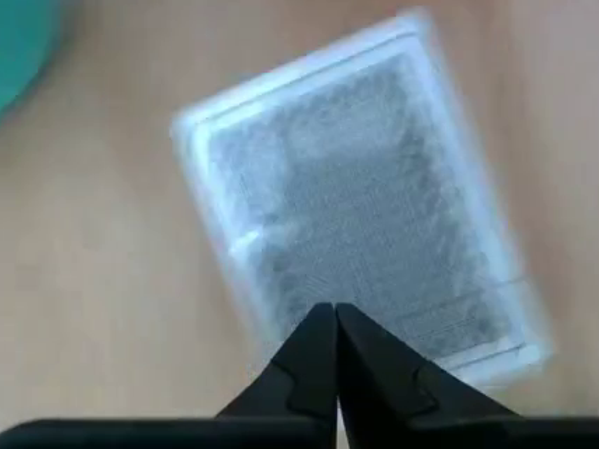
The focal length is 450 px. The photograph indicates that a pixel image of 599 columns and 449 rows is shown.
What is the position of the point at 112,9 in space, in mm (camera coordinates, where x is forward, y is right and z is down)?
(139, -57, -66)

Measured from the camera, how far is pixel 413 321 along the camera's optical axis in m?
0.133

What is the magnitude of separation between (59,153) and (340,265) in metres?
0.095

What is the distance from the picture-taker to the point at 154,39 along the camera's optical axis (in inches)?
5.43

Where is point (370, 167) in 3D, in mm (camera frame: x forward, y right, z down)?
(133, 20, -17)

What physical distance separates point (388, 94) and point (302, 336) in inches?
3.11

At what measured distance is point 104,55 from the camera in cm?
13.9

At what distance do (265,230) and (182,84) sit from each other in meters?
0.051

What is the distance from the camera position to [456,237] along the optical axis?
0.132 m

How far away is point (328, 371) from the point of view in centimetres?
7.0

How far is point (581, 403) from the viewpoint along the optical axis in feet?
0.426

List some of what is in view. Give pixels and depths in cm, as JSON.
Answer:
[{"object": "white-bordered card", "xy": [367, 221], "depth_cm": 13.4}]

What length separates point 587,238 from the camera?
0.128 meters

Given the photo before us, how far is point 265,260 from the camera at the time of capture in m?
0.137

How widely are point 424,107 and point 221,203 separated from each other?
6.6 cm
